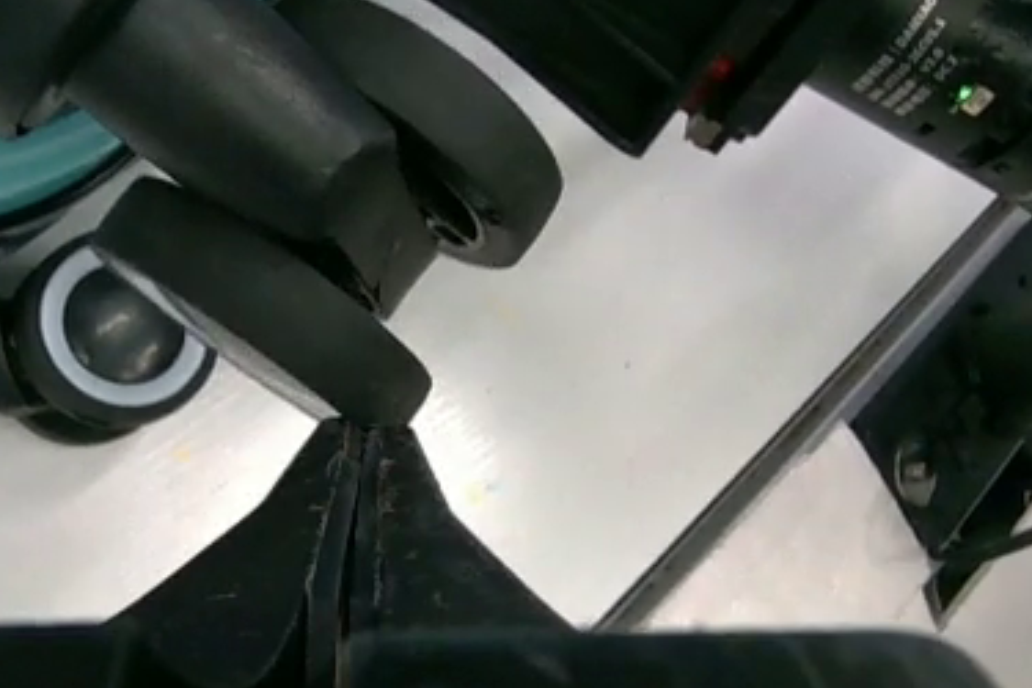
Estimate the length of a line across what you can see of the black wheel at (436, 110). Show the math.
True span: about 4.3 cm
Edge pixels: (362, 0), (528, 247)
Apparent span = sqrt((528 - 362)^2 + (247 - 0)^2) = 298 px
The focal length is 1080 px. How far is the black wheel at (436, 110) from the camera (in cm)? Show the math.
Depth = focal length * true span / apparent span = 1080 * 4.3 / 298 = 15.6 cm
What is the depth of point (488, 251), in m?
0.168
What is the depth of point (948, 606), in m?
0.493
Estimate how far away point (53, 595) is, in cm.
31.1
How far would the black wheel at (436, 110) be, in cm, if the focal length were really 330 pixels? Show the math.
Depth = focal length * true span / apparent span = 330 * 4.3 / 298 = 4.8 cm
